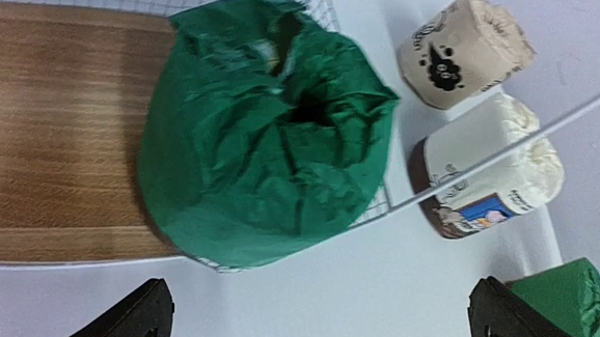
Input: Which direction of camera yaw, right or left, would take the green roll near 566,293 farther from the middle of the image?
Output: left
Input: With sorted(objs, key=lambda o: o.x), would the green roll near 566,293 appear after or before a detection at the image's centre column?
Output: after
